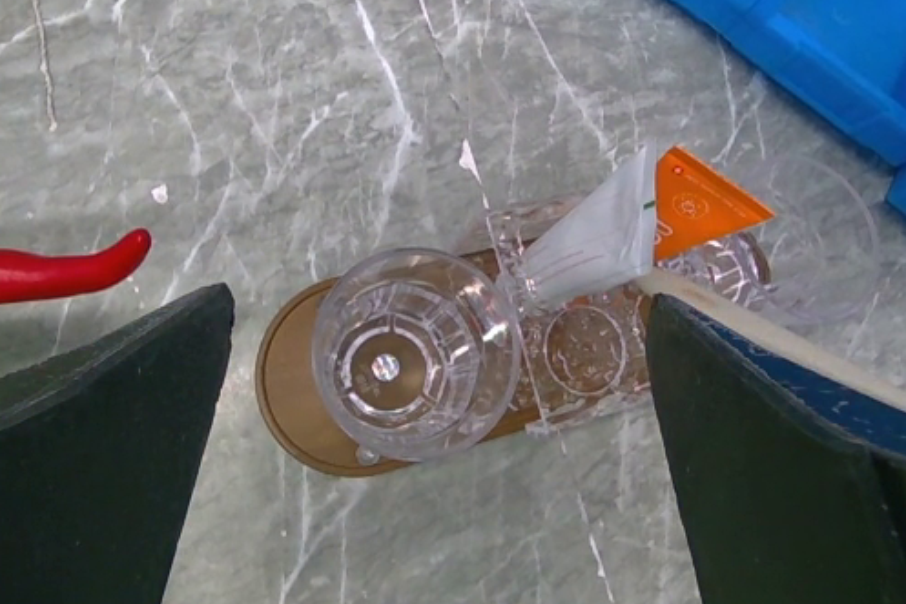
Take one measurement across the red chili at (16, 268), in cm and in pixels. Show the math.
True span ≈ 1.8 cm
Endpoints: (14, 250), (21, 301)
Span in pixels = sqrt((21 - 14)^2 + (301 - 250)^2) = 51 px
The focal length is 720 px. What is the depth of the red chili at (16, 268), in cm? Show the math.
Distance from the camera = focal length * true span / span in pixels = 720 * 1.8 / 51 = 25.4 cm
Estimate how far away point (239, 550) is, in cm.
34.7
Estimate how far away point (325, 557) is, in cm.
35.6
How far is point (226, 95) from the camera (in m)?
0.413
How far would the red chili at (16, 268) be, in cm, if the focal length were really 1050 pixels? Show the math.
Distance from the camera = focal length * true span / span in pixels = 1050 * 1.8 / 51 = 37.1 cm
